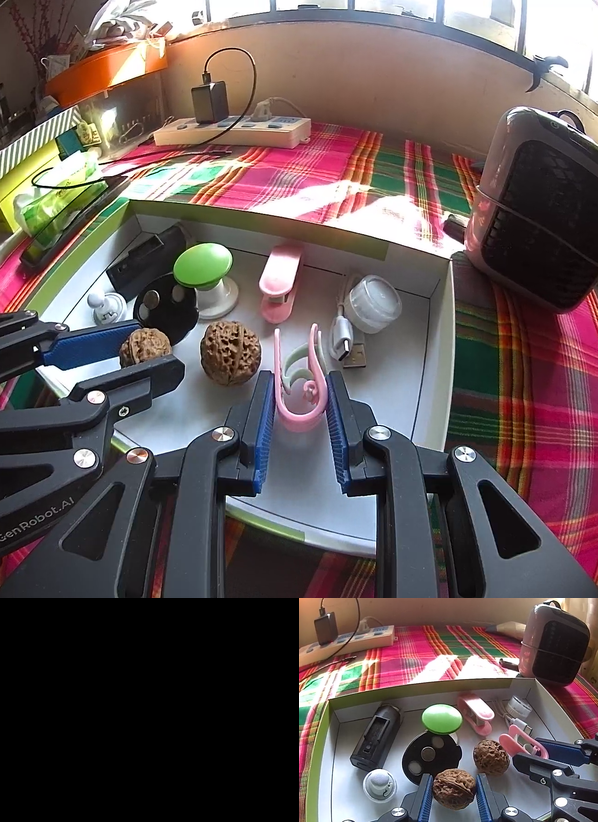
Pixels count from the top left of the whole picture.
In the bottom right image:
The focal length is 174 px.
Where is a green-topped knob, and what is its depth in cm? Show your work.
Pixel: (442, 719)
Edge pixels: (421, 719), (462, 719)
Apparent size = 462 - 421 = 41 px
Actual size ≈ 3.3 cm
Depth = focal length × actual size / apparent size = 174 × 3.3 / 41 = 14.0 cm
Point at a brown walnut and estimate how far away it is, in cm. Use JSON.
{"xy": [454, 788], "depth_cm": 10.5}
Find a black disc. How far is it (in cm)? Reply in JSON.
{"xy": [431, 756], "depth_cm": 12.4}
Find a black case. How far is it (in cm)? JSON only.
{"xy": [377, 738], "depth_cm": 13.1}
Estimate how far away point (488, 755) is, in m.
0.13
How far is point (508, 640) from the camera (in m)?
0.39
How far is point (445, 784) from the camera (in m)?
0.11
